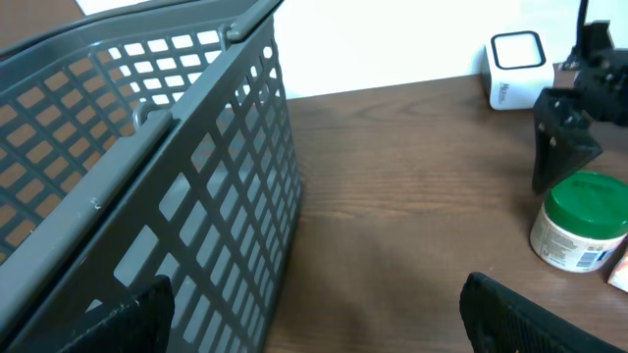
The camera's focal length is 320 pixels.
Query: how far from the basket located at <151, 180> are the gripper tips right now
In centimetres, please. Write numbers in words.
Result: nine centimetres
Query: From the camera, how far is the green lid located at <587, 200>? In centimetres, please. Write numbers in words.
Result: twenty-nine centimetres
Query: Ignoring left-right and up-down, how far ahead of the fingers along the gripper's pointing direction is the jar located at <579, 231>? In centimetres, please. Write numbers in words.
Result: seventeen centimetres
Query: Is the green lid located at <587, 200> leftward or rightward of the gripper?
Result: right
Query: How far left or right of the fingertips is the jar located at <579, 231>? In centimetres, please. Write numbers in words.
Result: right twenty-four centimetres
